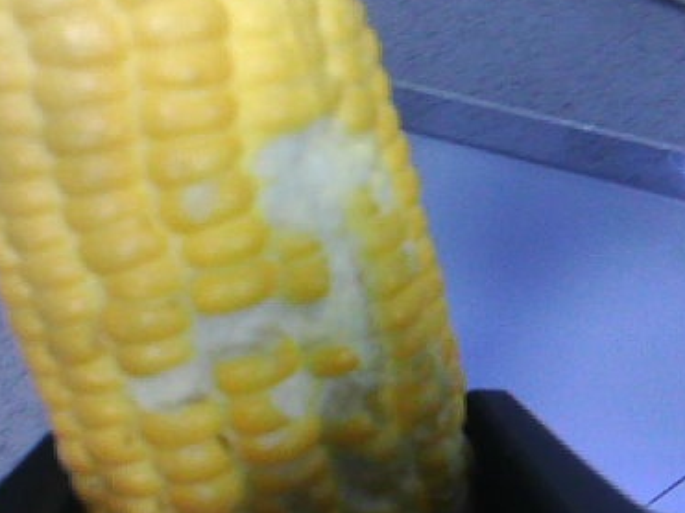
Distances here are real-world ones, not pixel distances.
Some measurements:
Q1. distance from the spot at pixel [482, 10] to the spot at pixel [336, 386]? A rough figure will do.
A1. Roughly 20 inches

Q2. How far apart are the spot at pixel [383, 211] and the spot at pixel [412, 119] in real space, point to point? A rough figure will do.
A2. Roughly 18 inches

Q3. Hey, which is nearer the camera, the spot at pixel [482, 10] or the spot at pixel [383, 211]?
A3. The spot at pixel [383, 211]

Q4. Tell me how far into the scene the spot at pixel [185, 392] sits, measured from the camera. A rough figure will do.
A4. Roughly 3 inches

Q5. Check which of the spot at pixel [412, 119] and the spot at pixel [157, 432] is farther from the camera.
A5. The spot at pixel [412, 119]

